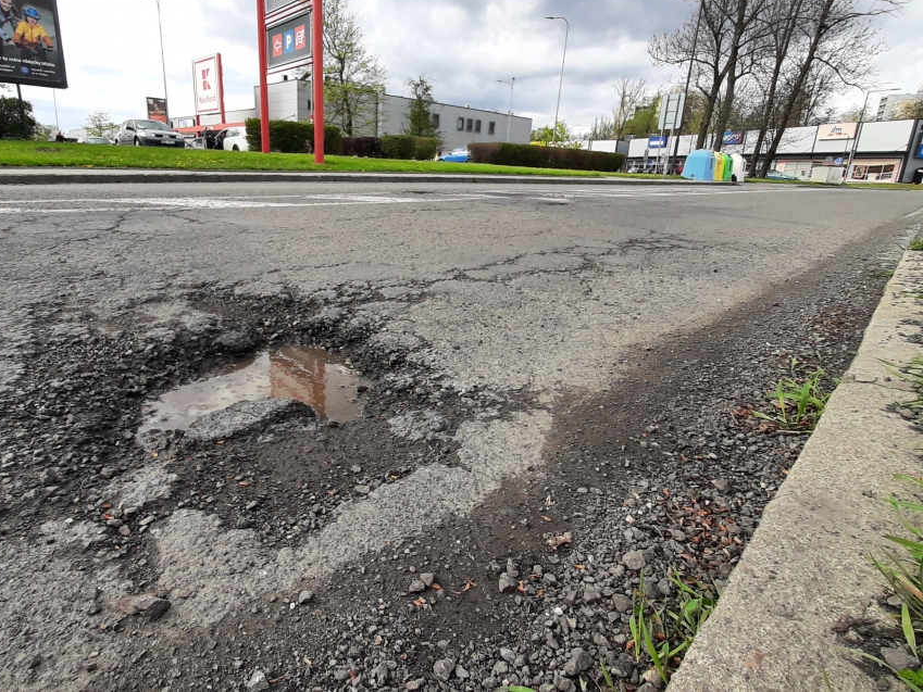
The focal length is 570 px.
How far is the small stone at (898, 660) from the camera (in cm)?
87.8
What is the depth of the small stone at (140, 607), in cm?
113.5
